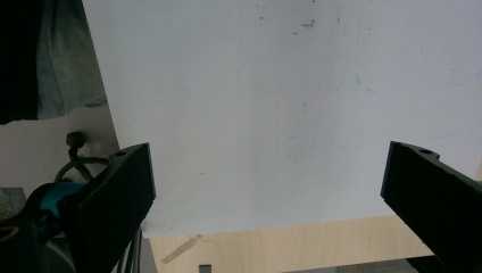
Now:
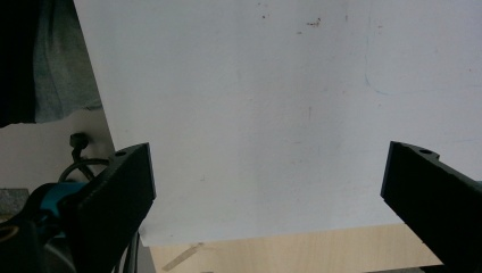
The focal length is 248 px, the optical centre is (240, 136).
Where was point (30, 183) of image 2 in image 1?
[25, 182]
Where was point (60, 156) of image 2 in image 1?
[57, 155]
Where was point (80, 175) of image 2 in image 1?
[76, 174]
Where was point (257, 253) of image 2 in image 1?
[254, 245]
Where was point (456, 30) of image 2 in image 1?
[439, 32]
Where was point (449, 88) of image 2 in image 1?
[434, 86]
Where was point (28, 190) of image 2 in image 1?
[23, 189]
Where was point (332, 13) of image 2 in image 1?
[325, 14]
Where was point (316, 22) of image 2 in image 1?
[310, 23]
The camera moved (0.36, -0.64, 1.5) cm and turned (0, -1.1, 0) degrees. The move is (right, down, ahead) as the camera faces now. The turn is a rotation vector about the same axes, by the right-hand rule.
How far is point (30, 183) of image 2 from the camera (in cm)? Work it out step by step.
In image 1: (25, 182)
Lens distortion: small
Without the rotation = (25, 182) rotated by (0, 1.1, 0) degrees = (33, 181)
Shift in x = 33 − 30 = 3 px, too small to triangulate
Depth ≈ 107.6 cm
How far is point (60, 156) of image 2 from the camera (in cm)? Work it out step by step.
In image 1: (57, 155)
Lens distortion: small
Without the rotation = (57, 155) rotated by (0, 1.1, 0) degrees = (64, 155)
Shift in x = 64 − 60 = 4 px, too small to triangulate
Depth ≈ 103.6 cm
